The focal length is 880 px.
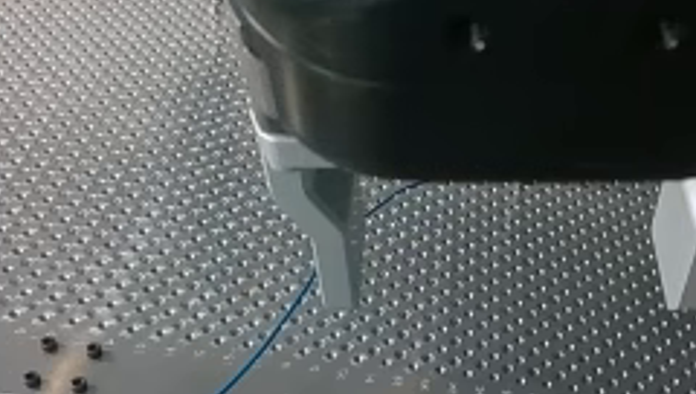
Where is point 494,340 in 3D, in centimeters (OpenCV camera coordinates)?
(11.1, 10.9, 65.7)

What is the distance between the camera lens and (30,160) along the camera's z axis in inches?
30.23

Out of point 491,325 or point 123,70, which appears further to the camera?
point 123,70

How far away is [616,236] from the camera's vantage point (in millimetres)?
765

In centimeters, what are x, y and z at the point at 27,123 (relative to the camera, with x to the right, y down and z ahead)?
(-27.5, -6.2, 80.7)

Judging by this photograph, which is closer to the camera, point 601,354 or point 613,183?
point 601,354

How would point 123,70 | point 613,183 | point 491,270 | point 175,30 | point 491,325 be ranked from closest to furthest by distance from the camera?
point 491,325 → point 491,270 → point 613,183 → point 123,70 → point 175,30

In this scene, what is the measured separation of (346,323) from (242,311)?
0.08m

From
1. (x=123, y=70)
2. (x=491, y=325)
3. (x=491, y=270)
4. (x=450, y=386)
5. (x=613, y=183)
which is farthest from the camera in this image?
(x=123, y=70)

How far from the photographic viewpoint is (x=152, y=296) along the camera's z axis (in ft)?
2.17

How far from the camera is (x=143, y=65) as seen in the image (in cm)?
89.5

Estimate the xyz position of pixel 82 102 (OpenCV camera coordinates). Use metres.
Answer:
(-0.237, -0.084, 0.837)

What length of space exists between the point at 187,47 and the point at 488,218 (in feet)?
1.20

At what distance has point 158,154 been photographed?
0.79m

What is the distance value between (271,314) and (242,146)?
0.671ft

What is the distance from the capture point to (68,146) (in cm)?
78.6

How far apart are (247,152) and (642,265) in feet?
1.19

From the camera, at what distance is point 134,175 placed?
0.77 m

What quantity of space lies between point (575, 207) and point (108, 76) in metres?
0.45

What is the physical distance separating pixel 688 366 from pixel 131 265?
433 mm

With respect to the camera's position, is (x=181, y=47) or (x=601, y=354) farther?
(x=181, y=47)

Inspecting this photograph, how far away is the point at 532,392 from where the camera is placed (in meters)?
0.62

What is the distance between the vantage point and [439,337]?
0.65m
